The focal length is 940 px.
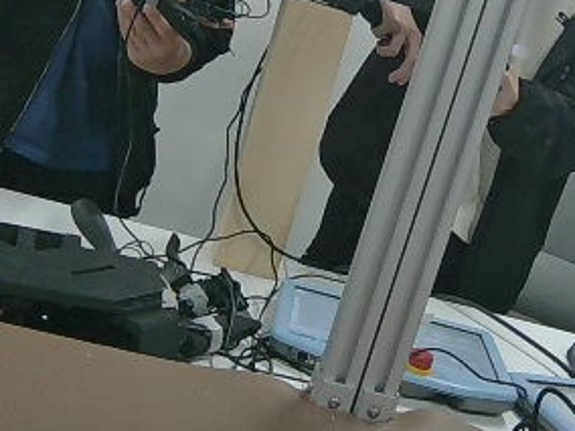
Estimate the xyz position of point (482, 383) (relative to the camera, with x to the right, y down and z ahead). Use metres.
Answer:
(0.228, 0.195, 1.097)

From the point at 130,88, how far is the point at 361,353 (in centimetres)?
104.7

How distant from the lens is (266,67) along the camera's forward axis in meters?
1.285

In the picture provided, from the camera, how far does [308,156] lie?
131.5 cm

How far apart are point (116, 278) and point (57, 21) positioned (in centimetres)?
81.8

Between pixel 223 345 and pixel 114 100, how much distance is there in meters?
0.732

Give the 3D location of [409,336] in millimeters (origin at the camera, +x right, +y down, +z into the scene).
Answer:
(96, 95, 738)

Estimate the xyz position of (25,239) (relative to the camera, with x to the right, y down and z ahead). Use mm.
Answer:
(-240, 22, 882)

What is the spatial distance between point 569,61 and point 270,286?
1.951ft

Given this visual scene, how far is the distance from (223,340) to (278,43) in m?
0.431

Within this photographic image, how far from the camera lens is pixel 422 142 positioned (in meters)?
0.702

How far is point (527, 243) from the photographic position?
1.525 metres

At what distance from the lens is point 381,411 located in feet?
2.455

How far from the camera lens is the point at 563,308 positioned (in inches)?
96.79

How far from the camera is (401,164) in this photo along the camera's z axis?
0.708 m

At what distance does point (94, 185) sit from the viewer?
67.34 inches

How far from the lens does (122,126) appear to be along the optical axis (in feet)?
5.557
